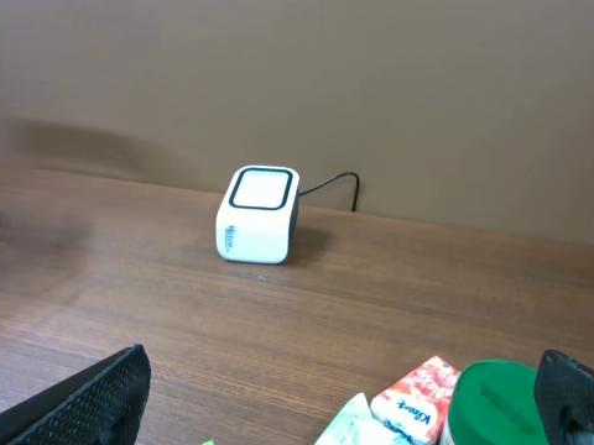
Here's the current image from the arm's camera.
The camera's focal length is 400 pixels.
Query: How far laterally do the gripper fingers have to travel to be aligned with the white scanner, in cm? Leave out the unit. Use signs: + is right.
Result: -10.4
Query: how far ahead of the gripper tips is the white scanner along its axis
Use cm. Leave out the unit.
Result: 36.3
